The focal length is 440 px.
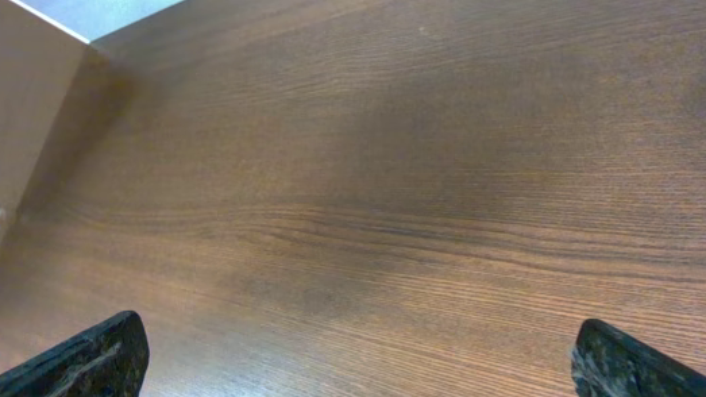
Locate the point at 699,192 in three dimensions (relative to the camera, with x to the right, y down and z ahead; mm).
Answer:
(208, -4, 254)

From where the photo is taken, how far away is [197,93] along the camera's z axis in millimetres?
641

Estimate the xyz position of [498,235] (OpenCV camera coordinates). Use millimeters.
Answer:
(106, 27, 317)

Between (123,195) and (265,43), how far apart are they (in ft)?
1.047

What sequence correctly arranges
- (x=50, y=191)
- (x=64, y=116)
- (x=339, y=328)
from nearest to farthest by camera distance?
(x=339, y=328), (x=50, y=191), (x=64, y=116)

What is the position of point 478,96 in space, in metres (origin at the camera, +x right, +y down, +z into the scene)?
(0.106, -0.086, 0.364)

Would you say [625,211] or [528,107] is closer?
[625,211]

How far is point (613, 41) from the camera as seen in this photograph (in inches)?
12.30

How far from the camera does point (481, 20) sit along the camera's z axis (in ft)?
1.271

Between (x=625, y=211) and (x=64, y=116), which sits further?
(x=64, y=116)

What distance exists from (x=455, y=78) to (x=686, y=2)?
0.171 metres

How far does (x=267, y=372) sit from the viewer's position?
1.315ft

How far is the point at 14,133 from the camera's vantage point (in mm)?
915

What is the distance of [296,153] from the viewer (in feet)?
1.554

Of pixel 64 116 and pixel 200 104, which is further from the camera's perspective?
pixel 64 116

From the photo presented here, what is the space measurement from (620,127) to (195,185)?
0.475 m

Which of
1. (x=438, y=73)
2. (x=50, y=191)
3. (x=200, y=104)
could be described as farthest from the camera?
(x=50, y=191)

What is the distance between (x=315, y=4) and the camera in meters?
0.544

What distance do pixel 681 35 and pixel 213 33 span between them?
23.80 inches

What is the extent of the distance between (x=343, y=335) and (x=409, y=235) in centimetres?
9.9

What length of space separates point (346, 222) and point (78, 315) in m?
0.464

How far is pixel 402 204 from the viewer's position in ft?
1.226

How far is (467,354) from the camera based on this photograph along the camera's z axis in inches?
11.97
